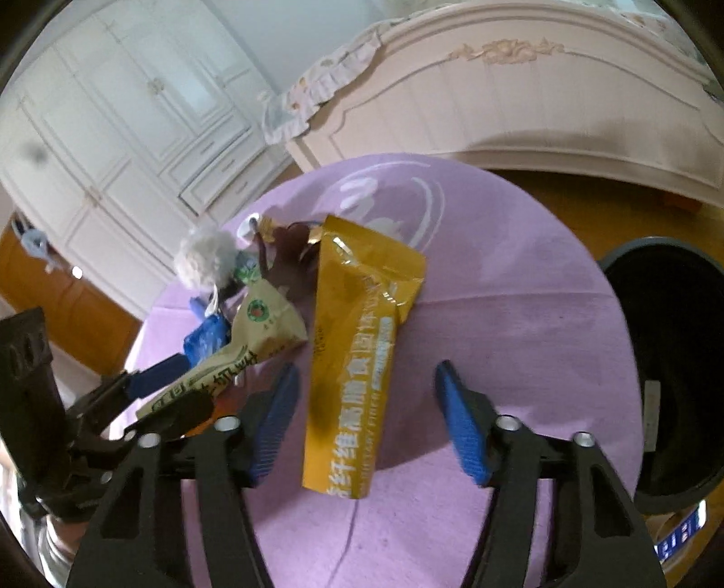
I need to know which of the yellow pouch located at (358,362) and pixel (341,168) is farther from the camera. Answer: pixel (341,168)
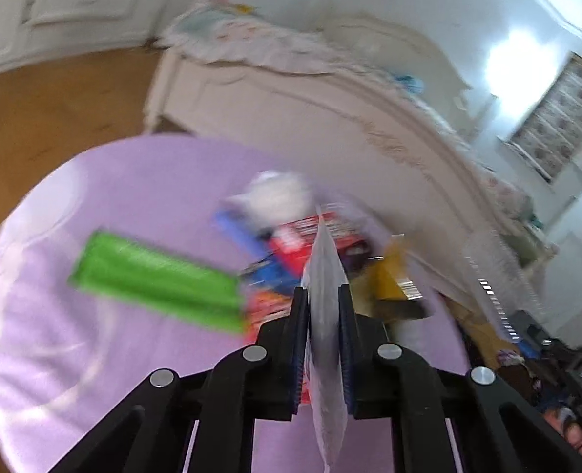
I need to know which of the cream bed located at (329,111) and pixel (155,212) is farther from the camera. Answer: cream bed located at (329,111)
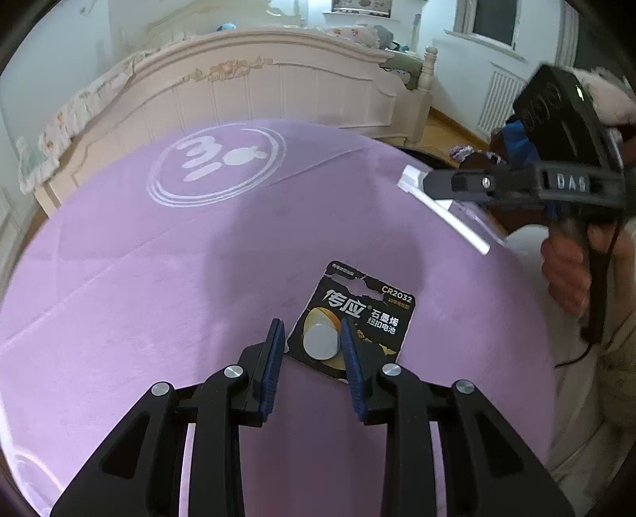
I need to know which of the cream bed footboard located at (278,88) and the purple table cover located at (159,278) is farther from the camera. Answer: cream bed footboard
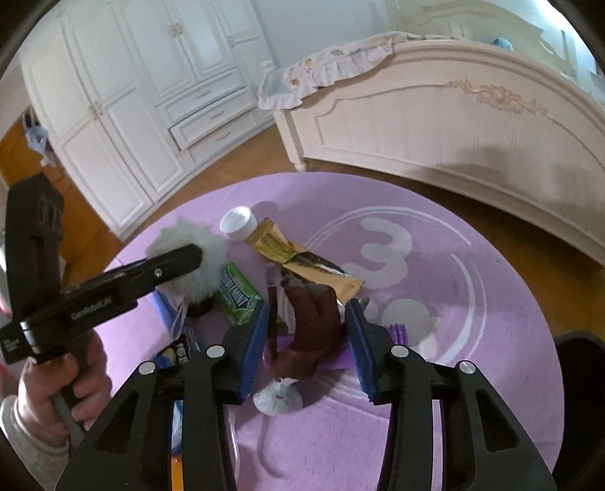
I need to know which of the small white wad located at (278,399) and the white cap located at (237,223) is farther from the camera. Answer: white cap
